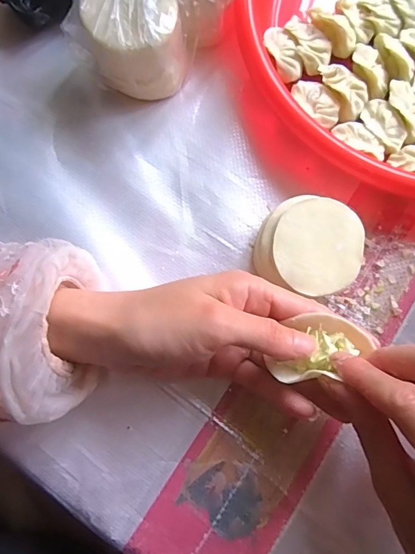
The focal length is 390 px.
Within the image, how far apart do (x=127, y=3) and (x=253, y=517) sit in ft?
1.090

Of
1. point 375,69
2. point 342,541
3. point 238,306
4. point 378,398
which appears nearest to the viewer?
point 378,398

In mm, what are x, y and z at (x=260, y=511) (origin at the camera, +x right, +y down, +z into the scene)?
(33, 147, 247)

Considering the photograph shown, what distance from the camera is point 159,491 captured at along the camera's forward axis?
248mm

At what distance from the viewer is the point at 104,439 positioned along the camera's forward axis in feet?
0.831

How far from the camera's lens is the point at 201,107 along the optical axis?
30.0cm

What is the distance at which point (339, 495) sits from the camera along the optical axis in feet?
0.820

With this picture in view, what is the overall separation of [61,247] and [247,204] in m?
0.134

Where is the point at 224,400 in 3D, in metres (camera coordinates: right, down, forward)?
(0.011, 0.081, 0.259)

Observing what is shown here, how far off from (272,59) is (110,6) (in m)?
0.116

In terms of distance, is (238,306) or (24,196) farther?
(24,196)

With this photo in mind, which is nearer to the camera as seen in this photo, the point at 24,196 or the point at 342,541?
the point at 342,541

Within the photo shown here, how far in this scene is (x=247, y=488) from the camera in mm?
248

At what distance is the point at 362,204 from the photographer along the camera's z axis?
28.5cm

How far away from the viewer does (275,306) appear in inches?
8.73

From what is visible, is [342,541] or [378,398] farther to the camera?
[342,541]

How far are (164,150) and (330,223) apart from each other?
13.5cm

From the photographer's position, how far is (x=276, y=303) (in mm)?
221

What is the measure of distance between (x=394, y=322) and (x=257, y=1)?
254 millimetres

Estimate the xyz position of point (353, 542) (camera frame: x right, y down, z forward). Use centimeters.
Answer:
(9.0, 16.4, 24.7)

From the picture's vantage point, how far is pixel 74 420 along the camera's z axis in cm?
25.4

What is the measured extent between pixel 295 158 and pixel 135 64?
133mm

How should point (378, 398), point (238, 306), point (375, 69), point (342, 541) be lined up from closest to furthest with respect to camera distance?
point (378, 398)
point (238, 306)
point (342, 541)
point (375, 69)
